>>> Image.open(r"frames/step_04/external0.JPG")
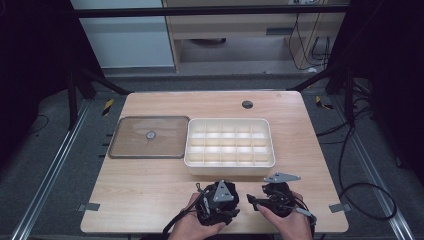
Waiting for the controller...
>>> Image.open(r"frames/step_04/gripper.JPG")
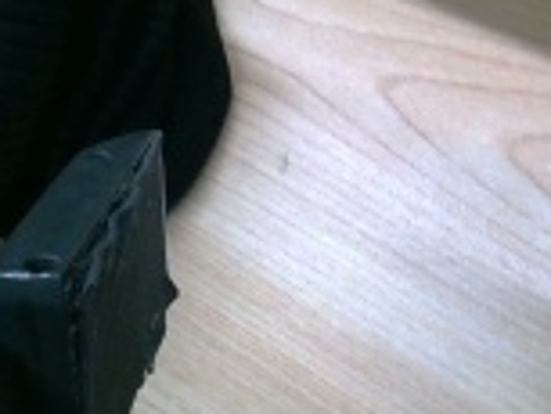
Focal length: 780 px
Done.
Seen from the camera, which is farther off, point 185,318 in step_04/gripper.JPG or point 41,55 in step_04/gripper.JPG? Point 185,318 in step_04/gripper.JPG
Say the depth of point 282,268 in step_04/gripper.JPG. ~15.4 centimetres
